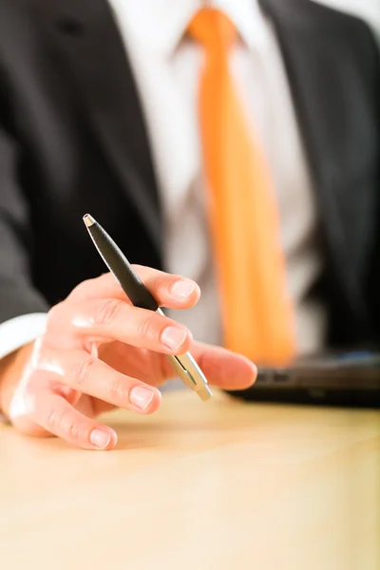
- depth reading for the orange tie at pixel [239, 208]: 0.946 m
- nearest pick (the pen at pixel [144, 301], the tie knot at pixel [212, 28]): the pen
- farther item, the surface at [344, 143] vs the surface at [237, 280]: the surface at [344, 143]
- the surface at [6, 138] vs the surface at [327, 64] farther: the surface at [327, 64]
